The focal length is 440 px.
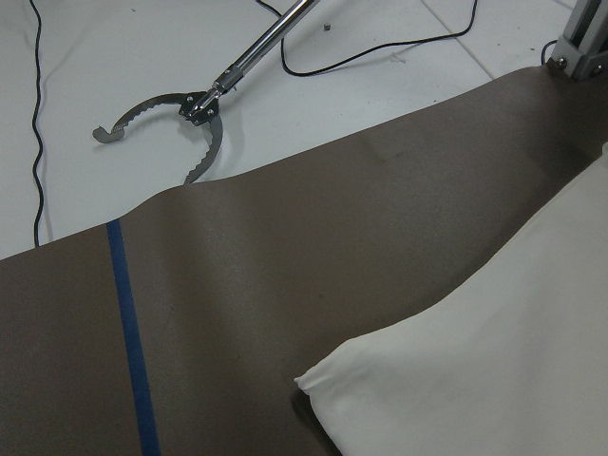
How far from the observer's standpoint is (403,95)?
506 millimetres

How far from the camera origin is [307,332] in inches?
10.67

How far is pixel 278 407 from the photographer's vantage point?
0.824ft

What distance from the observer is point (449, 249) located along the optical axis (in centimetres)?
28.9

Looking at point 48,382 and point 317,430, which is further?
point 48,382

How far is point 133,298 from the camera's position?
0.295 meters

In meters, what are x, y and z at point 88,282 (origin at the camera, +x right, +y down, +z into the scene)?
(-0.149, 0.036, 0.304)

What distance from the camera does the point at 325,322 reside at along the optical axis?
0.273 meters

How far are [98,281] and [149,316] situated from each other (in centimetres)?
5.0

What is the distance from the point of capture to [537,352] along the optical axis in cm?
24.9

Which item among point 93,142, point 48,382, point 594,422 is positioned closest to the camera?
point 594,422

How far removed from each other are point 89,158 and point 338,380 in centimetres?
40.5

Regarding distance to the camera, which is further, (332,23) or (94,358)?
(332,23)

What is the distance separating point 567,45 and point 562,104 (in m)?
0.044

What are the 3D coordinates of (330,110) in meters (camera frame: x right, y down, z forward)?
(0.029, -0.137, 0.506)

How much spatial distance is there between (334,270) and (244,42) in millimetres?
415

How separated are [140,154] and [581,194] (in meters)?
0.429

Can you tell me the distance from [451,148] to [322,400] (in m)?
0.203

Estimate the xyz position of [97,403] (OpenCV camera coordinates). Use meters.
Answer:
(-0.123, 0.103, 0.262)

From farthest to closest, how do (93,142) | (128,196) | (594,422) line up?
1. (93,142)
2. (128,196)
3. (594,422)

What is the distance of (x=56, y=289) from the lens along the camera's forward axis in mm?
304

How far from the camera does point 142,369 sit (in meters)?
0.270
